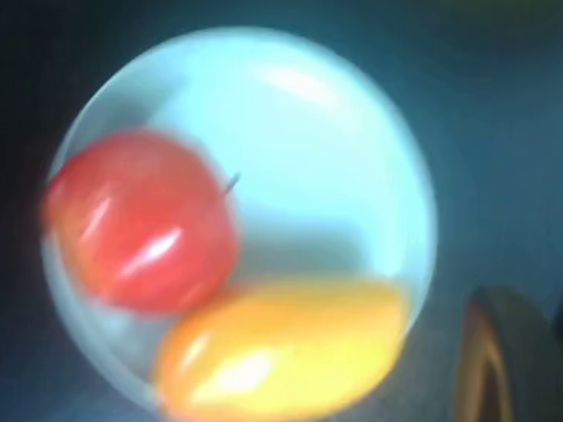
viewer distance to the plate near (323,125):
447 mm
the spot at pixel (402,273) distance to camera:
460 mm
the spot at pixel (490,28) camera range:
497 mm
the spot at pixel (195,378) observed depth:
373 mm
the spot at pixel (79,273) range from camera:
363 mm
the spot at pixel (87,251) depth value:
355 mm
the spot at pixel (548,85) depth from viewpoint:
510 mm
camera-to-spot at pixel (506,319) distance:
110 mm
